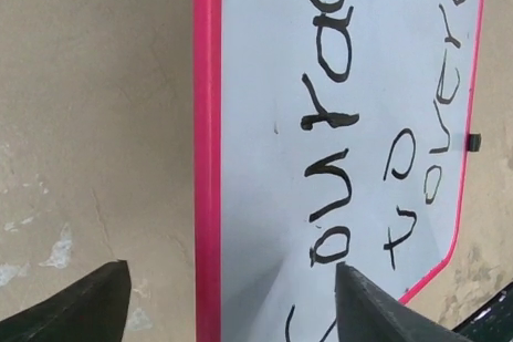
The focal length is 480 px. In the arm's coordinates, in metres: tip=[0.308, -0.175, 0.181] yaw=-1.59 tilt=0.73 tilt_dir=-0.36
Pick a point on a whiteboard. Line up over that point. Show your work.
Whiteboard: at (339, 8)
Spot straight below the gripper: (229, 273)
Offset right in the picture ~ 0.048 m
Offset up in the picture ~ 0.088 m
Picture right, in the arm's axes = (cos(yaw), sin(yaw)) = (cos(-1.59), sin(-1.59)) = (-0.019, -1.000)
Picture up, in the arm's axes = (-sin(yaw), cos(yaw)) = (1.000, -0.019)
Move = offset right * picture right + offset up * picture up = 0.048 * (-0.019, -1.000) + 0.088 * (1.000, -0.019) = (0.087, -0.050) m
Goal = tip + move = (0.308, -0.175) + (0.087, -0.050) = (0.395, -0.225) m
Length of the move = sqrt(0.087**2 + (-0.050)**2) = 0.100 m
Lined up to begin with (within 0.02 m)? 0.100 >= 0.02, so no
